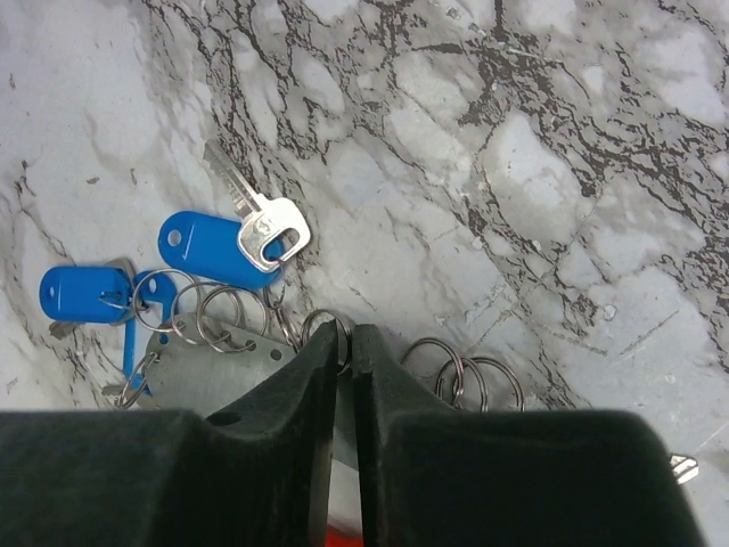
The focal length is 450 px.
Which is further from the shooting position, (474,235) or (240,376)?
(240,376)

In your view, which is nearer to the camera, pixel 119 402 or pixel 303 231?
pixel 303 231

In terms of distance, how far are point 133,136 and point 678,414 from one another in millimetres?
207

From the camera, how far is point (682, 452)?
131 millimetres

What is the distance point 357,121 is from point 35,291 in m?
0.157

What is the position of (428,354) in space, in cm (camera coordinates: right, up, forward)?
(2.1, -2.6, 14.8)

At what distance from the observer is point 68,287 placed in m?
0.177

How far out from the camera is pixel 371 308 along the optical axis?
0.498 ft

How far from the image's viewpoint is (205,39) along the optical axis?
0.516 feet

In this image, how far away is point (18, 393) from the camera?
0.200 metres

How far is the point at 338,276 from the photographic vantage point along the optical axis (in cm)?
15.4

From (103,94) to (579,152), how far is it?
172 mm

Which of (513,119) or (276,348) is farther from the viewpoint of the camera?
(276,348)

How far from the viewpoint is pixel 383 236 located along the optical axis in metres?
0.148

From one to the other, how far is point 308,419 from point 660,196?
11.7 cm

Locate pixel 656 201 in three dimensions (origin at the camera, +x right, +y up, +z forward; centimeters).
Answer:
(8.3, 2.1, 12.6)

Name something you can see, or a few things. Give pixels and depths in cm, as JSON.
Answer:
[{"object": "silver key", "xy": [264, 234], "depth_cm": 15.5}]

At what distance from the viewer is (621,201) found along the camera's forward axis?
0.422 feet
